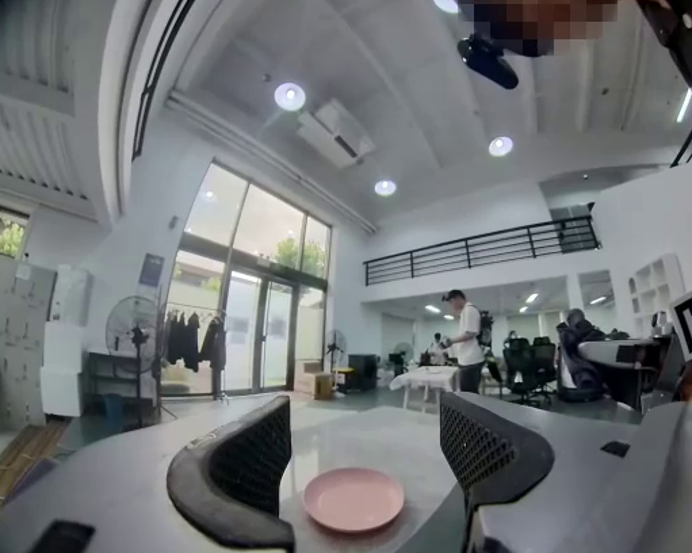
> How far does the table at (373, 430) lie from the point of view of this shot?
77.0 centimetres, roughly.
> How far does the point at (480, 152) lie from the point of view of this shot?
445.0 centimetres, roughly.
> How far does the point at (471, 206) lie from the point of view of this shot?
462.9 centimetres, roughly.
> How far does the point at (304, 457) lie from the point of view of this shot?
54.4 centimetres, roughly.
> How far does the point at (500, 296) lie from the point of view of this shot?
449.9 centimetres, roughly.
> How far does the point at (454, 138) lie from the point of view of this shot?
430.1 centimetres, roughly.
